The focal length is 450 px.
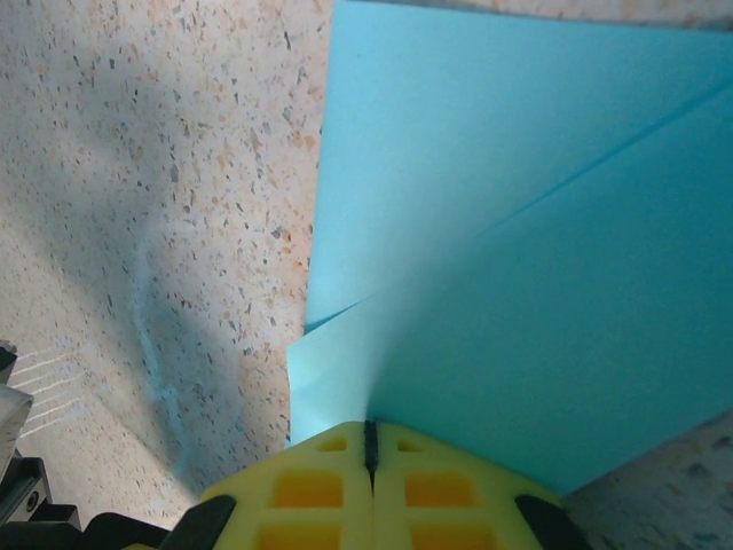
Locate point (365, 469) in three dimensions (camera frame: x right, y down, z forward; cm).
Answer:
(0.0, 3.0, 7.0)

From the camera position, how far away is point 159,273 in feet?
0.464

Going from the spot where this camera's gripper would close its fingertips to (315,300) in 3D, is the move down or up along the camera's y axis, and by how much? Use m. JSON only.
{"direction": "up", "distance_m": 0.030}

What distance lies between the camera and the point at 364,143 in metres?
0.076

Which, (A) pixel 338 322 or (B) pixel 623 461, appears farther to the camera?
(A) pixel 338 322

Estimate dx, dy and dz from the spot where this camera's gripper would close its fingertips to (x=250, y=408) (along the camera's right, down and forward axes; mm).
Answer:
(-35, 2, 34)

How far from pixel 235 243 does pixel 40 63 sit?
12.0cm

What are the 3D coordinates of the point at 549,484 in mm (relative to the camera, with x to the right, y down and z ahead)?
(28, 32, 69)

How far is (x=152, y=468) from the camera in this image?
20.1 centimetres

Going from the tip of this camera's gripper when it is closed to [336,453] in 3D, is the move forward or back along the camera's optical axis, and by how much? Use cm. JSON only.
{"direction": "back", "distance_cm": 1.7}

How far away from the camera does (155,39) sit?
10.8cm

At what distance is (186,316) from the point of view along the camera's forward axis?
0.138 metres

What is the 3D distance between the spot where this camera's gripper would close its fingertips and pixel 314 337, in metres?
0.026

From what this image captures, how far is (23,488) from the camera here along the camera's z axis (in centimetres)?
14.0

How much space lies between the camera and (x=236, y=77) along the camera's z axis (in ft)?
0.304

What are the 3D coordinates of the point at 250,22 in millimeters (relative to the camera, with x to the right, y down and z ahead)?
(-23, -50, 86)

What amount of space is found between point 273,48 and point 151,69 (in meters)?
0.048

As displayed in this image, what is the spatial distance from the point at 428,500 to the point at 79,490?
365 mm

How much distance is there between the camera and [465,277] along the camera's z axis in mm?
70

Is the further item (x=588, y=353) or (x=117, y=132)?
(x=117, y=132)

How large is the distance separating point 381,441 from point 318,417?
0.027 meters

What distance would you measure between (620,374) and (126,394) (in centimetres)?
20.1

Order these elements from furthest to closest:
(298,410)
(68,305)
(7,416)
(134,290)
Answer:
(68,305) > (134,290) > (298,410) > (7,416)

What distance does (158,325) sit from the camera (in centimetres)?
15.3

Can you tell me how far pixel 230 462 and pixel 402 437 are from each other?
8.7cm

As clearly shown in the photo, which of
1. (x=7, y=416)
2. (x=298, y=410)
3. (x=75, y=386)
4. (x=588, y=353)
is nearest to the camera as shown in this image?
(x=588, y=353)
